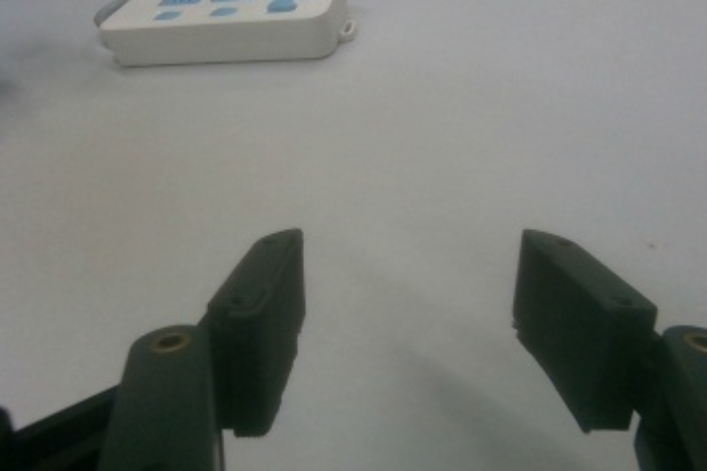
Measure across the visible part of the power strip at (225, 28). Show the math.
Actual span ~ 17.7 cm
Endpoints: (98, 28), (354, 28)
Apparent span = 354 - 98 = 256 px
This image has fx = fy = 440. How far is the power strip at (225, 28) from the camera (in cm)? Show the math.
Depth = focal length * actual span / apparent span = 440 * 17.7 / 256 = 30.4 cm
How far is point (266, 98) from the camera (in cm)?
26.4
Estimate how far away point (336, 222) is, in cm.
19.1
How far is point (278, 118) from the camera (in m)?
0.249
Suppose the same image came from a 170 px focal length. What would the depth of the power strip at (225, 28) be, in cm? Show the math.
Depth = focal length * actual span / apparent span = 170 * 17.7 / 256 = 11.8 cm
